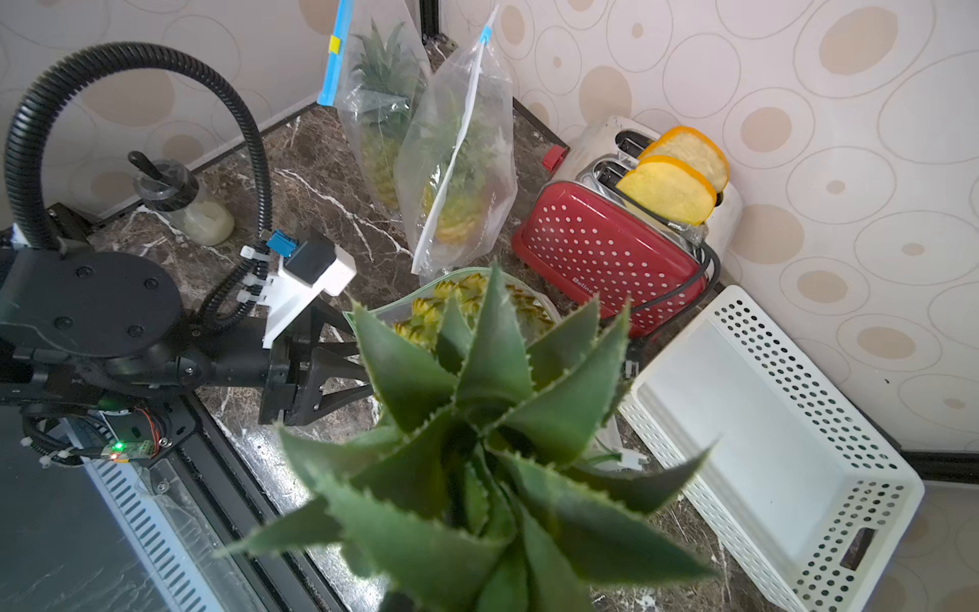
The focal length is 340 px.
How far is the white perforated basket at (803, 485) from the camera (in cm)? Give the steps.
True size: about 26.3 cm
Edges: (711, 526), (846, 399)
Size in pixels = sqrt((846 - 711)^2 + (526 - 399)^2) = 185 px
Distance from the camera = focal length * true size / size in pixels = 340 * 26.3 / 185 = 48.3 cm
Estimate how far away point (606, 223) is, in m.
0.41
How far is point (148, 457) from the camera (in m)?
0.42
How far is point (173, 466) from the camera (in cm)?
43.0
